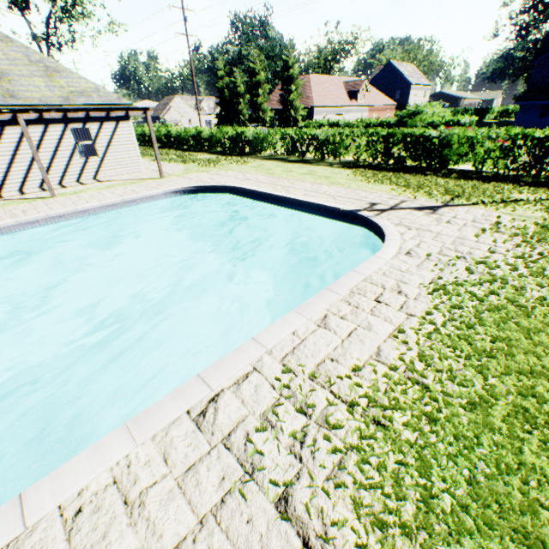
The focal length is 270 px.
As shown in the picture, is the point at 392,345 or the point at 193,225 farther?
the point at 193,225

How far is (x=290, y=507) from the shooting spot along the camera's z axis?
2.14m

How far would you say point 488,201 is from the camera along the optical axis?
868cm

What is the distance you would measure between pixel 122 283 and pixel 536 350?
11.6 metres

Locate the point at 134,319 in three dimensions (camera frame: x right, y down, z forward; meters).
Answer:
(-4.38, 1.41, 8.57)

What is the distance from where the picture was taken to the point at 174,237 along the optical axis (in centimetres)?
1295

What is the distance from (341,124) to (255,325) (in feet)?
106

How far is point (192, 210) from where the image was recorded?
12891 millimetres

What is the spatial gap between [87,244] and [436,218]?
12.0 metres

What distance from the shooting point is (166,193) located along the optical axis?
12.0 m

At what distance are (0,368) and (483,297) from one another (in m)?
10.6

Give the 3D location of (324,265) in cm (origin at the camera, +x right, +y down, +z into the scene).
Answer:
(184, -33, 1008)

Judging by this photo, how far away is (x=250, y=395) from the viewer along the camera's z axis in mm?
3006

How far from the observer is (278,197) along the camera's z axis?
34.3 feet

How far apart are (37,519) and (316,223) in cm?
896

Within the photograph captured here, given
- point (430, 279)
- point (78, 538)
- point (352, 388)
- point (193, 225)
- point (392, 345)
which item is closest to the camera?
point (78, 538)

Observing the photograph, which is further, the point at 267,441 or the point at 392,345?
the point at 392,345

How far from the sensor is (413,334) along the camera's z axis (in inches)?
147

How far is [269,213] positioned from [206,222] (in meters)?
3.79

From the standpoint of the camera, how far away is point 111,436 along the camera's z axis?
8.65 ft

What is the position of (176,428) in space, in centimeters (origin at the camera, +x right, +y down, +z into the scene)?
(-97, 153, 272)

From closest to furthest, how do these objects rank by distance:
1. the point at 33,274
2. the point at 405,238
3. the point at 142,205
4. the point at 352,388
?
1. the point at 352,388
2. the point at 405,238
3. the point at 33,274
4. the point at 142,205

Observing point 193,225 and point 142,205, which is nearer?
point 142,205
